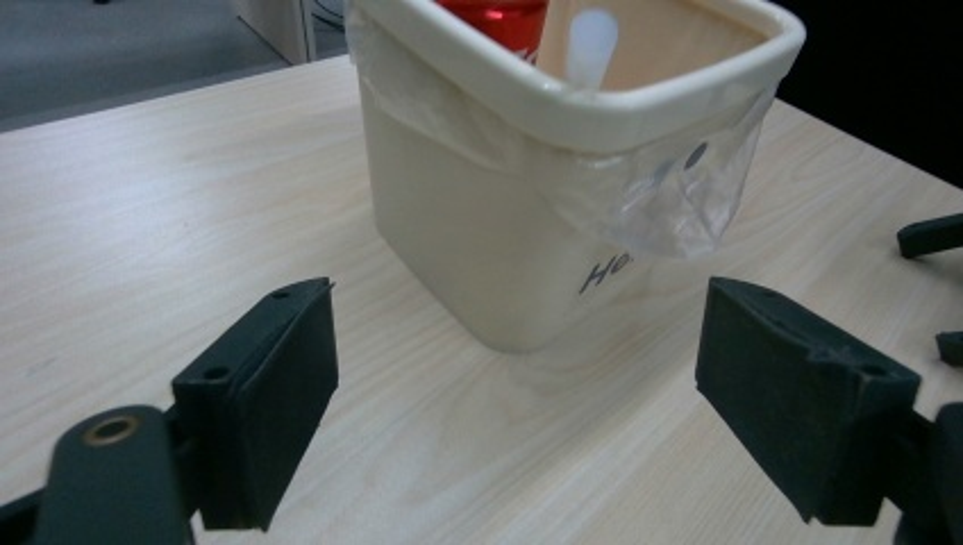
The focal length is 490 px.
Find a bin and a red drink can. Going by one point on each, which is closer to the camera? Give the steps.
Bin: at (550, 182), depth ≈ 16.6 cm
Red drink can: at (512, 32), depth ≈ 18.8 cm
Comparison: 16.6 < 18.8
Closer to the camera: bin
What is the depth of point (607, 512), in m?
0.21
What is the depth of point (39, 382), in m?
0.22
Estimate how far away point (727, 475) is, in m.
0.23
